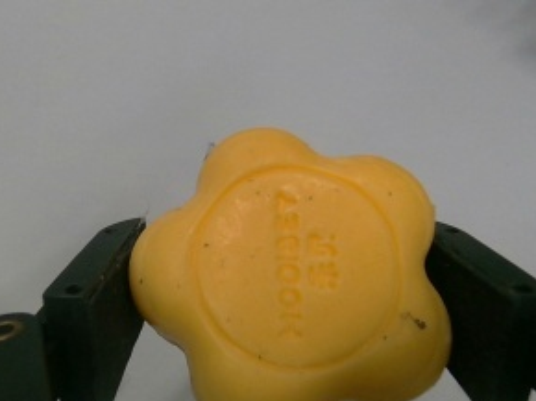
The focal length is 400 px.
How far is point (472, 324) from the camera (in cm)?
7.2
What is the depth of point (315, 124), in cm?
21.4
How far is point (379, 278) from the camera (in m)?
0.064
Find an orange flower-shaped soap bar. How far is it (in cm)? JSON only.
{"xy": [280, 283], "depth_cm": 6.3}
